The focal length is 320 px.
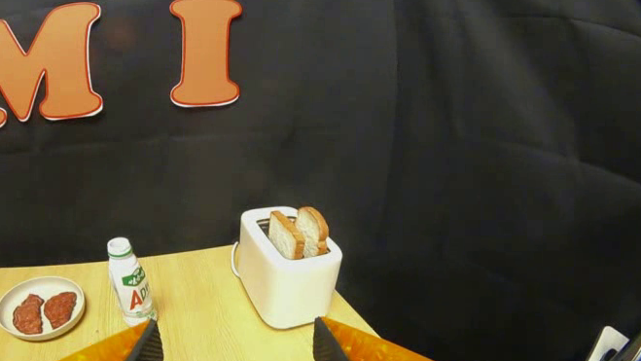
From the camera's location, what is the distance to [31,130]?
465 millimetres

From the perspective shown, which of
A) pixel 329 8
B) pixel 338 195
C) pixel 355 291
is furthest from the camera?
pixel 355 291

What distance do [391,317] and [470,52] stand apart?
3.112ft

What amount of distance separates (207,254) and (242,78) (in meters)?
0.498

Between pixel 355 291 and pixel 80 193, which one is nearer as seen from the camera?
pixel 80 193

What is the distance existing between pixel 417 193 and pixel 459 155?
0.613 feet

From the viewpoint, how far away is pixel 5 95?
0.397 metres

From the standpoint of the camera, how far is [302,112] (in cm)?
79.6

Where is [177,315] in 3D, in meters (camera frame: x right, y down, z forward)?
(-0.250, 0.290, 0.484)

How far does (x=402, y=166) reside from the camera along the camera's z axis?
3.049 feet

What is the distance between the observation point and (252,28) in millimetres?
653

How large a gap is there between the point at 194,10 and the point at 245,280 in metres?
0.680

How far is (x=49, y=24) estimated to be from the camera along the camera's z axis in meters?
0.399

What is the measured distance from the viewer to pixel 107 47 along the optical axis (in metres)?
0.500

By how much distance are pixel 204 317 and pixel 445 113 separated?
79.4cm

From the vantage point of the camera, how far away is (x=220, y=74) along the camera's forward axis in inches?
25.84

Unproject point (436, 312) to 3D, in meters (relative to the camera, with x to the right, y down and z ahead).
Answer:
(0.380, 0.437, 0.828)

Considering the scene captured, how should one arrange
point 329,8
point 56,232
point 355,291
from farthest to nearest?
point 355,291 → point 329,8 → point 56,232

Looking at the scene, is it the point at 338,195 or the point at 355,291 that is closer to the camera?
the point at 338,195

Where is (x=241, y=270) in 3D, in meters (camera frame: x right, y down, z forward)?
(-0.153, 0.207, 0.594)

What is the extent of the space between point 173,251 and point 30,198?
1.390 feet

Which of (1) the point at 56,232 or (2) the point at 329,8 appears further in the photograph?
(2) the point at 329,8

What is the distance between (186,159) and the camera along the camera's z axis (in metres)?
0.688
